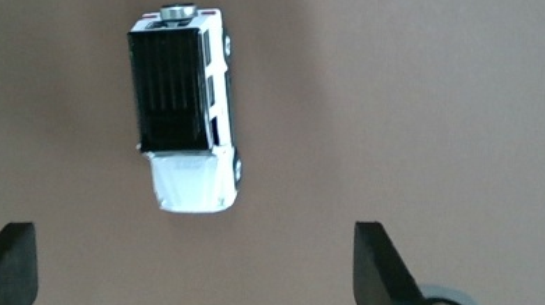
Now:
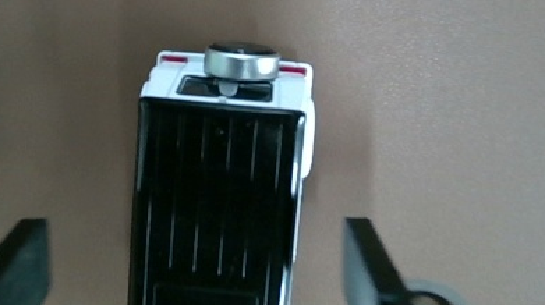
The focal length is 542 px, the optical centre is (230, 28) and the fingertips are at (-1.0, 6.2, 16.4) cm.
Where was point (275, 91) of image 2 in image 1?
[192, 21]
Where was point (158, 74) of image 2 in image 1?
[140, 23]
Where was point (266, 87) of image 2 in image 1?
[190, 20]
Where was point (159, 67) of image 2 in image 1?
[141, 20]
